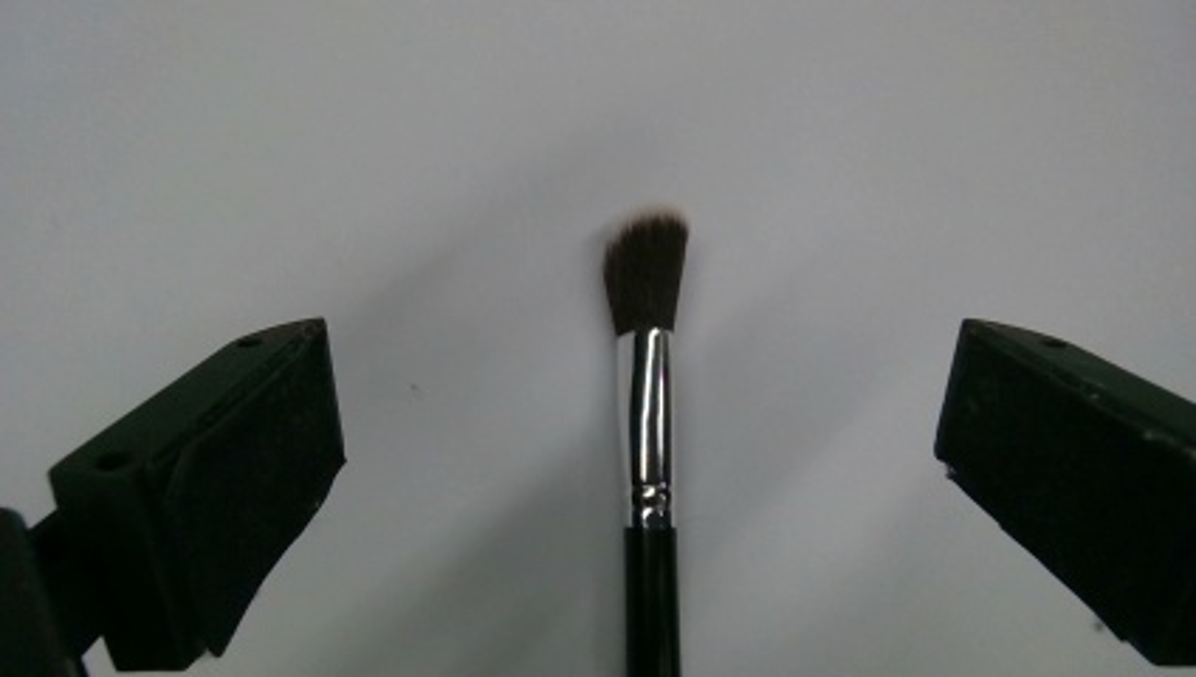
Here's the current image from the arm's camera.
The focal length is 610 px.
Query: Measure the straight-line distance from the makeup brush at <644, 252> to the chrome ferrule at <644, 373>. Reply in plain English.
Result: I'd say 30 mm.
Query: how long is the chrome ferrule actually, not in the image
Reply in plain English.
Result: Around 47 mm, longest side.
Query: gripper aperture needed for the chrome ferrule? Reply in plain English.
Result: Somewhere near 12 mm.
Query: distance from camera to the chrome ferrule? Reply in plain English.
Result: Estimated at 154 mm.
